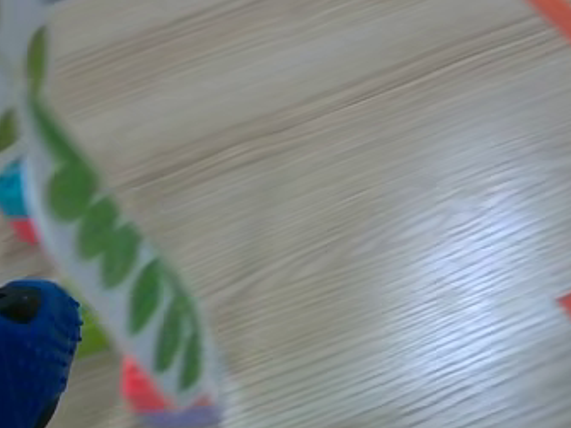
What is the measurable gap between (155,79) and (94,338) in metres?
0.191

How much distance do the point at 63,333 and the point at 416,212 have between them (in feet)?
0.818

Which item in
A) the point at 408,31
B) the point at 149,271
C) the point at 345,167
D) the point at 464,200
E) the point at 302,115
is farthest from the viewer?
the point at 408,31

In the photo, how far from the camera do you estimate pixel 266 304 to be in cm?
31.3

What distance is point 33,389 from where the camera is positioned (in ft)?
0.321

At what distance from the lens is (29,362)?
3.79 inches

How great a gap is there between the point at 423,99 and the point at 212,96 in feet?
0.413

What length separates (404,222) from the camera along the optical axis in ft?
1.085

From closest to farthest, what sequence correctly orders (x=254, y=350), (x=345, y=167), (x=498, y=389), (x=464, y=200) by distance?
(x=498, y=389), (x=254, y=350), (x=464, y=200), (x=345, y=167)

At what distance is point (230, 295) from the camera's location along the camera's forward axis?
320 mm

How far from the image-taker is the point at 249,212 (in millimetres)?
351

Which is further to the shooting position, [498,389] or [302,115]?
[302,115]

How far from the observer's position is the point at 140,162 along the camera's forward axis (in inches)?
15.30

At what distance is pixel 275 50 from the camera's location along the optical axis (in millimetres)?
432

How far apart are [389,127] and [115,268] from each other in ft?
0.664

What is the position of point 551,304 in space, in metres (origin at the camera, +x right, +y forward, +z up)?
(0.116, 0.290, -0.039)

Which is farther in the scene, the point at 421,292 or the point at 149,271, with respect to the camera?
the point at 421,292

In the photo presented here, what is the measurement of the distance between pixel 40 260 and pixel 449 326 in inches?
8.39

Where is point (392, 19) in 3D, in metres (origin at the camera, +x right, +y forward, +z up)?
(0.067, 0.432, 0.120)

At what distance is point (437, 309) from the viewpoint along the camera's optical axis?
0.297 meters

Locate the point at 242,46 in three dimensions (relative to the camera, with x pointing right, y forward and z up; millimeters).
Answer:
(-27, 440, 106)

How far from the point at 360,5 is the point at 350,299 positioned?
0.222m

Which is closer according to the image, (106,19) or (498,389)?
(498,389)
